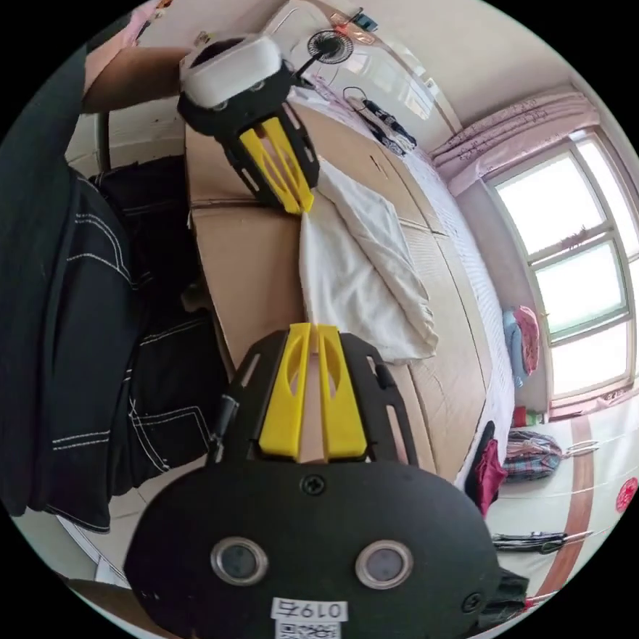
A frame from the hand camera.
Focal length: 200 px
**Question:** How far back from the lens is pixel x=472, y=178? Use a full sentence.
**Answer:** Pixel x=472, y=178 is at a depth of 1.65 m.

**Question:** What is the distance between the camera and pixel x=449, y=212? Use a full sentence.
**Answer:** The image puts pixel x=449, y=212 at a depth of 1.33 m.

**Question:** Please compute the straight-line distance between pixel x=479, y=194 and pixel x=487, y=223. Use a full sentence.
**Answer:** The distance of pixel x=479, y=194 from pixel x=487, y=223 is about 0.36 m.

**Question:** Can you tell me whether pixel x=487, y=223 or pixel x=410, y=158 is closer to the camera? Use a full sentence.
**Answer:** When pixel x=487, y=223 and pixel x=410, y=158 are compared by distance to the camera, the closer is pixel x=410, y=158.

**Question:** Quick one: pixel x=409, y=158 or pixel x=466, y=183, which is farther out from the camera? Use a full sentence.
**Answer:** Out of pixel x=466, y=183 and pixel x=409, y=158, the one further from the camera is pixel x=466, y=183.

**Question:** If I'm looking through this camera, how far away is pixel x=479, y=194? Use a full sentence.
**Answer:** Pixel x=479, y=194 has a depth from the camera of 1.70 m.

